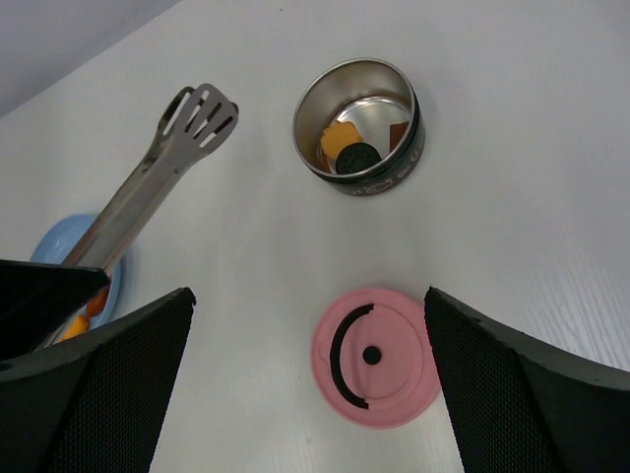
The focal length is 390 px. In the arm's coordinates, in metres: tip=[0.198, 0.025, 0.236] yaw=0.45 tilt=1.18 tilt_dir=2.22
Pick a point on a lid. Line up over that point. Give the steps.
Lid: pixel (374, 357)
Going straight down, the gripper lands at: (412, 321)
Error right in the image ≈ -0.036 m
Error up in the image ≈ -0.030 m
Image right, in the arm's axes = (cos(yaw), sin(yaw)) = (cos(0.45), sin(0.45)) = (0.900, 0.435)
Image up, in the arm's axes = (-sin(yaw), cos(yaw)) = (-0.435, 0.900)
Move = error right * image right + error up * image up = -0.036 * (0.900, 0.435) + (-0.030) * (-0.435, 0.900) = (-0.019, -0.043) m
New position = tip + move = (0.198, 0.025) + (-0.019, -0.043) = (0.179, -0.018) m
Length of the move = sqrt((-0.019)^2 + (-0.043)^2) = 0.047 m
Lined up before the move (within 0.02 m)? 0.047 >= 0.02, so no
